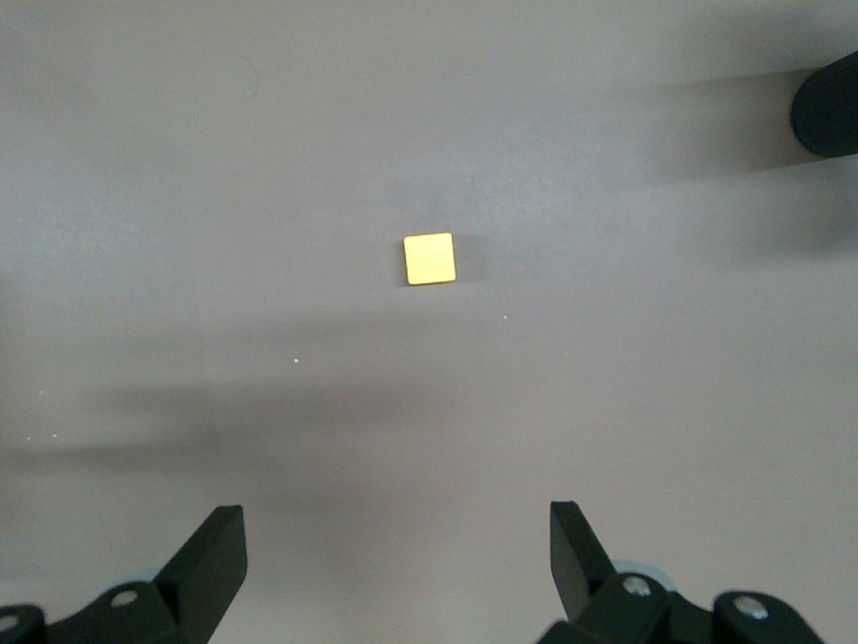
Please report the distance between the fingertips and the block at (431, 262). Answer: 40 cm.
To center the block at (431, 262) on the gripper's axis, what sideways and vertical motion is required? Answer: 1 cm to the right, 8 cm up.
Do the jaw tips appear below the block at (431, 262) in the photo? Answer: Yes.
